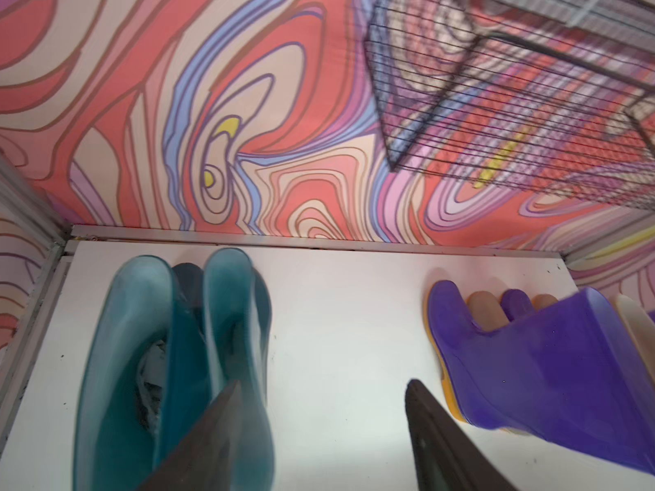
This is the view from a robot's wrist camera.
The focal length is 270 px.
[request] Can you tell if point (163, 117) is more than 20 in away from the camera?
(1) No
(2) Yes
[reply] (1)
[request] Can you tell if point (320, 260) is more than 10 in away from the camera?
(1) No
(2) Yes
[reply] (2)
[request] Can you tell if point (330, 458) is more than 10 in away from the camera?
(1) No
(2) Yes
[reply] (2)
[request] Can you tell if point (435, 469) is more than 5.1 in away from the camera?
(1) Yes
(2) No
[reply] (2)
[request] Can you tell if point (522, 184) is more than 10 in away from the camera?
(1) Yes
(2) No
[reply] (1)
[request] Can you tell if point (439, 311) is more than 10 in away from the camera?
(1) No
(2) Yes
[reply] (2)
